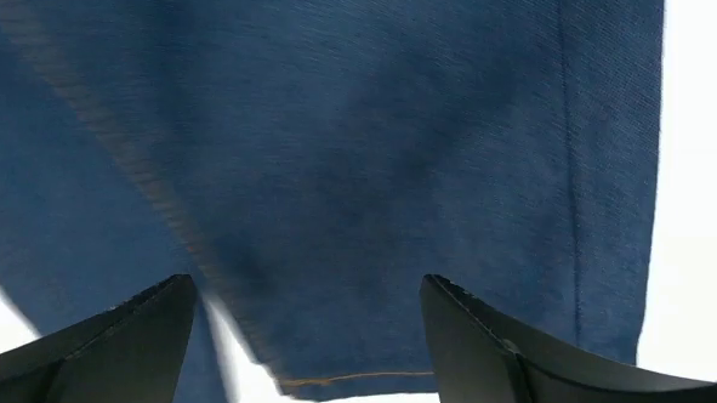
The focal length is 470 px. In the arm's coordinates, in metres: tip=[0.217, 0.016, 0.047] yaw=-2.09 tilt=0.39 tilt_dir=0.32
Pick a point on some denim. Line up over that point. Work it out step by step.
Denim: pixel (308, 123)
Going straight down, the gripper lands at: (336, 222)
Gap right in the image ≈ -0.009 m
Gap up in the image ≈ 0.040 m
Image right, in the arm's axes = (cos(yaw), sin(yaw)) = (cos(-2.09), sin(-2.09)) = (-0.496, -0.868)
Image up, in the arm's axes = (-sin(yaw), cos(yaw)) = (0.868, -0.496)
Move = gap right × image right + gap up × image up = -0.009 × (-0.496, -0.868) + 0.040 × (0.868, -0.496) = (0.039, -0.012) m
New position = tip + move = (0.217, 0.016) + (0.039, -0.012) = (0.256, 0.004) m
Distance to move = √(0.039² + (-0.012)²) = 0.041 m
Lined up before moving (within 0.02 m)? 0.041 ≥ 0.02, so no
